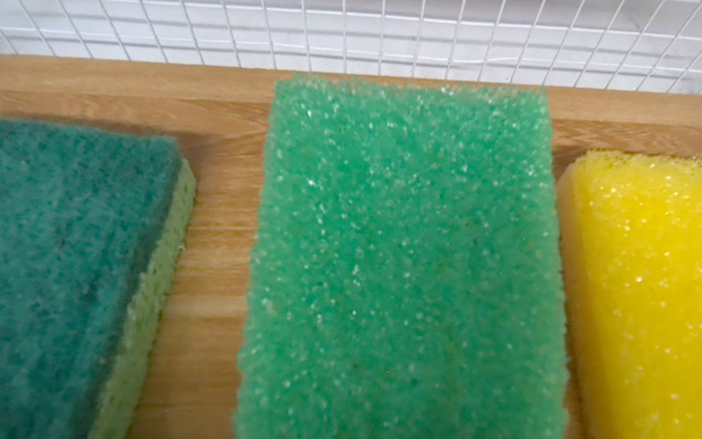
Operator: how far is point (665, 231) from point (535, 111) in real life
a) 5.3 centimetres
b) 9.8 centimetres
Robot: a)
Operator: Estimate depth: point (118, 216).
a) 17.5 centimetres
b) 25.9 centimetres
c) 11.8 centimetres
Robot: c)
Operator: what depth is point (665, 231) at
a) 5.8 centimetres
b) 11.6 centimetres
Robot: b)
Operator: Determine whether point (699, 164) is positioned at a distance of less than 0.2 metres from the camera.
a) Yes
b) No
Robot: a)
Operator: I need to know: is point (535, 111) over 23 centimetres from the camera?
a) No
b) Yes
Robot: a)
